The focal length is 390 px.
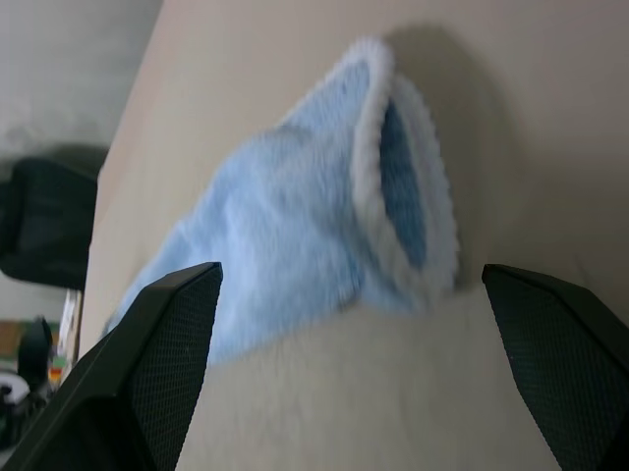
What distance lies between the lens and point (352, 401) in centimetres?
13.3

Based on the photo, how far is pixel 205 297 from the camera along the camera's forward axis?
0.298ft

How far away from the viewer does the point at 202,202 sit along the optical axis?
0.226 m

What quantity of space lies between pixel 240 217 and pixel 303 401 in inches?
3.31

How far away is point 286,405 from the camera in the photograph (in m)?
0.164

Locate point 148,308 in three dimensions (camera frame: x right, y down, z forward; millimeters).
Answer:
(-29, 13, 69)

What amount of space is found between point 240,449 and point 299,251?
0.371ft

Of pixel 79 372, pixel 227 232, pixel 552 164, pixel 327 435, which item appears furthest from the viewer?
pixel 227 232

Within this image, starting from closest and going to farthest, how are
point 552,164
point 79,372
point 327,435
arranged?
point 79,372 < point 552,164 < point 327,435

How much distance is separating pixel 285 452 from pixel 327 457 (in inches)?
1.12

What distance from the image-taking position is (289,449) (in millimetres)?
157

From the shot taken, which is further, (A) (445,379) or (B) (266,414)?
(B) (266,414)

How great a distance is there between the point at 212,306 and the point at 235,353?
11.6 centimetres

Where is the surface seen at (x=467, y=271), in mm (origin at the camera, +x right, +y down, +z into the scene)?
(41, 10, 102)

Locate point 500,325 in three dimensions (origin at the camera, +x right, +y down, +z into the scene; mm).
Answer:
(44, 21, 89)

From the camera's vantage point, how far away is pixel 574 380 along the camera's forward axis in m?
0.067

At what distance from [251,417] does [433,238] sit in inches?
5.26

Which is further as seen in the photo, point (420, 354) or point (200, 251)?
point (200, 251)

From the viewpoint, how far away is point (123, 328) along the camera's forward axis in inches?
2.54

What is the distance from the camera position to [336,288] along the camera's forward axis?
0.428 ft

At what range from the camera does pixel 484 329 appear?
0.098 meters

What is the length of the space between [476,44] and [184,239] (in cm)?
18.8

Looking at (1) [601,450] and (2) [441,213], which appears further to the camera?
(2) [441,213]
